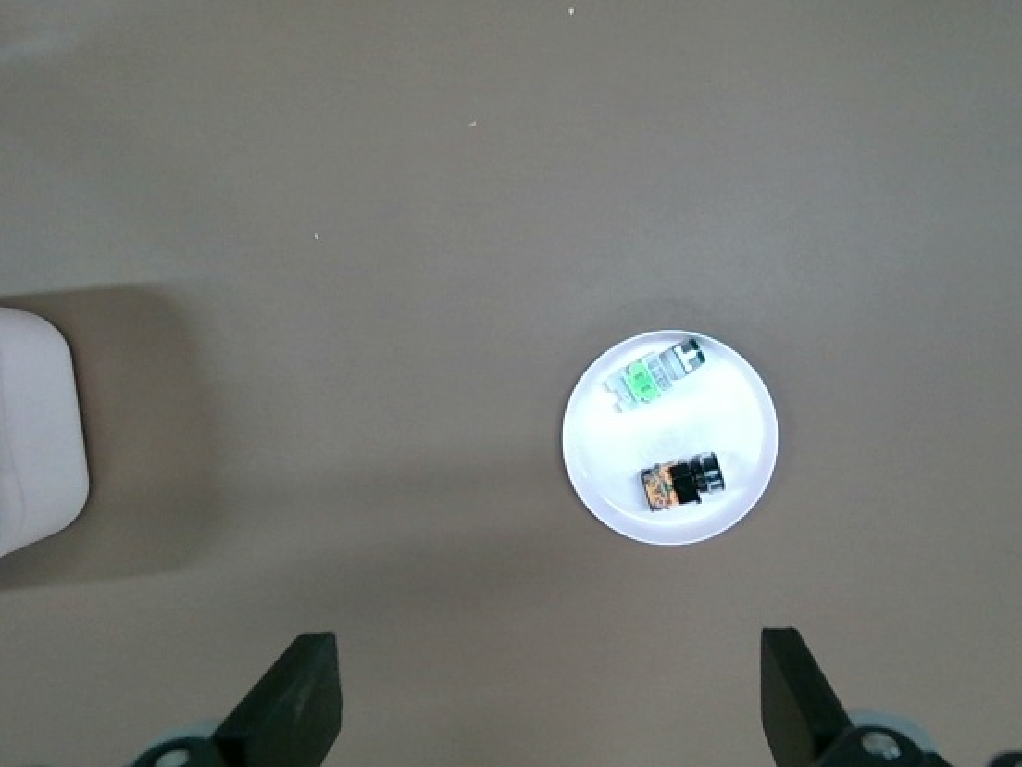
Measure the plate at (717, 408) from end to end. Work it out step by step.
Real span ≈ 18.3 cm
Opposite edges: (670, 330), (670, 543)
Span in the image = 543 - 330 = 213 px
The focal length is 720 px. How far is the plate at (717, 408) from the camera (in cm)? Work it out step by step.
Distance from the camera = focal length * real span / span in the image = 720 * 18.3 / 213 = 61.9 cm
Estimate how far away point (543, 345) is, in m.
0.62
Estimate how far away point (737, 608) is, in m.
0.63
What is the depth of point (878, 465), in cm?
62.8
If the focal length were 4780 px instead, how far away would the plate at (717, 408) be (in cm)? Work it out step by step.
Distance from the camera = focal length * real span / span in the image = 4780 * 18.3 / 213 = 410.7 cm
